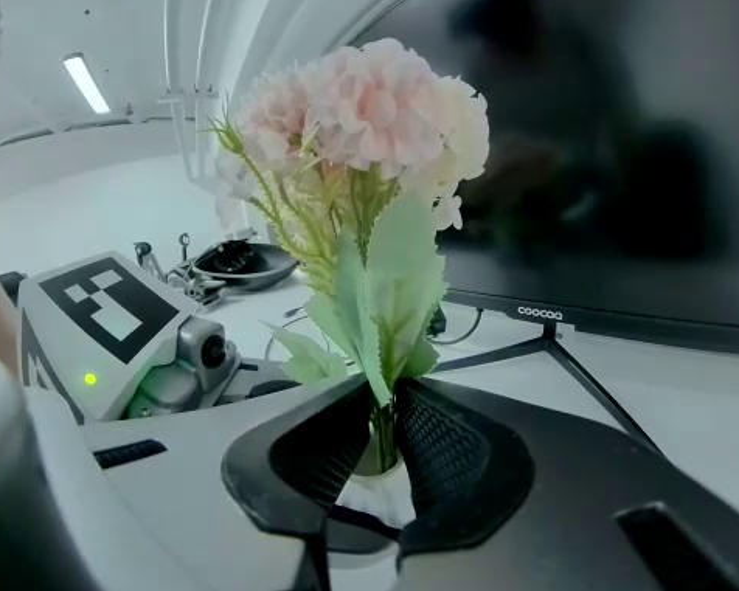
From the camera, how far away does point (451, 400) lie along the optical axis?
0.077 meters

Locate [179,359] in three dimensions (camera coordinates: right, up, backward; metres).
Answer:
(-0.100, -0.037, -0.107)

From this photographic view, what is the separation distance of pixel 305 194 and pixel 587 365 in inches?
13.80

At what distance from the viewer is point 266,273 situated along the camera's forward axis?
0.812 meters

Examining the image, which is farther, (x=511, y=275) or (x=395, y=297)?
(x=511, y=275)

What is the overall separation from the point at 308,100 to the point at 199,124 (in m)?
2.370

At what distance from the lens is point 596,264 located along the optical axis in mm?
143

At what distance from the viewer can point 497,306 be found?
234 millimetres

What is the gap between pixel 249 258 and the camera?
95.6cm

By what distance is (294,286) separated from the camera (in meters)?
0.810

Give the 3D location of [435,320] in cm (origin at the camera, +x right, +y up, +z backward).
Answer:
(11.2, -4.4, -39.4)

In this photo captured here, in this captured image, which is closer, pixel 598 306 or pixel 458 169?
pixel 458 169

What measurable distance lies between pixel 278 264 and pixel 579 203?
3.160ft

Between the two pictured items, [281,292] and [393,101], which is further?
[281,292]

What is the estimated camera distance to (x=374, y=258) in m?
0.087

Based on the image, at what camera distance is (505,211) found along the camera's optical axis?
0.606 feet

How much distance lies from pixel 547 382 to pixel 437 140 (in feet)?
0.942
